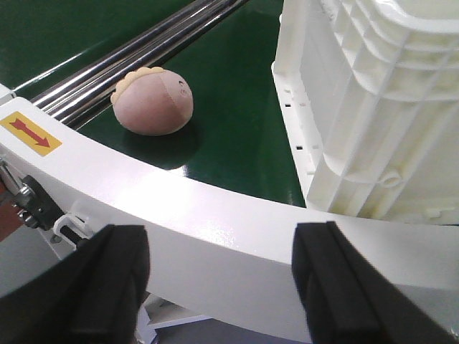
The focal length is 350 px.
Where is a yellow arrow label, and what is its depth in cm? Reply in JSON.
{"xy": [16, 123], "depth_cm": 41.1}
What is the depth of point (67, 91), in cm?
51.7
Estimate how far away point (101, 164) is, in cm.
37.0
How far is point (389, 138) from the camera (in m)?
0.27
